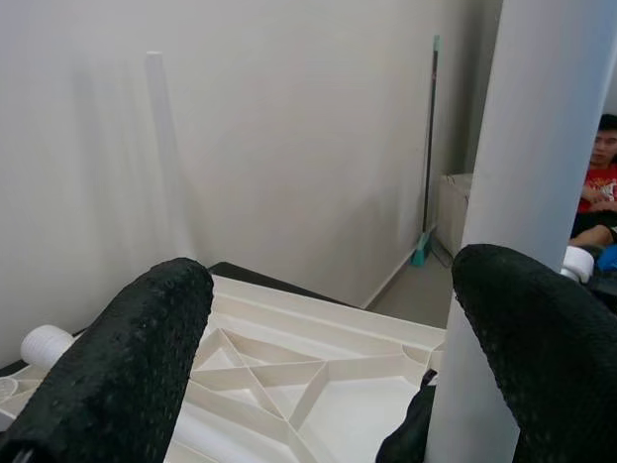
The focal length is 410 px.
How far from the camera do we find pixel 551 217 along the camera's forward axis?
116 millimetres

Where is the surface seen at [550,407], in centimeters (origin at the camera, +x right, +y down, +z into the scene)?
(4.1, 3.0, 6.7)

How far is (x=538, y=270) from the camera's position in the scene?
0.080m

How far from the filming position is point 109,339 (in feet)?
0.207

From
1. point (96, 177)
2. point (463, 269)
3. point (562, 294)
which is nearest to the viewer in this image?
point (562, 294)

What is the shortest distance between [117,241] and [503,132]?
26.73 inches

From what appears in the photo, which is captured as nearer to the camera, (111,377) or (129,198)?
(111,377)

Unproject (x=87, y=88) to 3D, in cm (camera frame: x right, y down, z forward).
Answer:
(-32.9, -21.2, 59.7)

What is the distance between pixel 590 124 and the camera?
11.1 cm

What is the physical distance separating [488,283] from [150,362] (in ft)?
0.226

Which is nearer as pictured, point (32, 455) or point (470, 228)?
point (32, 455)

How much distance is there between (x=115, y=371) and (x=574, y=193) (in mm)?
124

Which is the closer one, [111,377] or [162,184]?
[111,377]

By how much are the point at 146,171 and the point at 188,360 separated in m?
0.674

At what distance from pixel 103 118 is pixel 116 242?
0.659 ft

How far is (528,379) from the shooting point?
0.240ft

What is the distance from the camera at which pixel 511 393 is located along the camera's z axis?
79 millimetres

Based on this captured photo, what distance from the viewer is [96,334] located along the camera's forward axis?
64mm

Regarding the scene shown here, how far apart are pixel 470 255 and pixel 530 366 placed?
31 millimetres

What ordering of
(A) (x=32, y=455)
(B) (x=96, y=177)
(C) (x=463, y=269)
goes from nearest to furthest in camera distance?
(A) (x=32, y=455) < (C) (x=463, y=269) < (B) (x=96, y=177)

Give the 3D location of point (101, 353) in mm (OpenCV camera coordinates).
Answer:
(-31, 18, 60)

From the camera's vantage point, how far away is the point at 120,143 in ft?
2.126

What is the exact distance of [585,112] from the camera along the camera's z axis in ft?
0.359
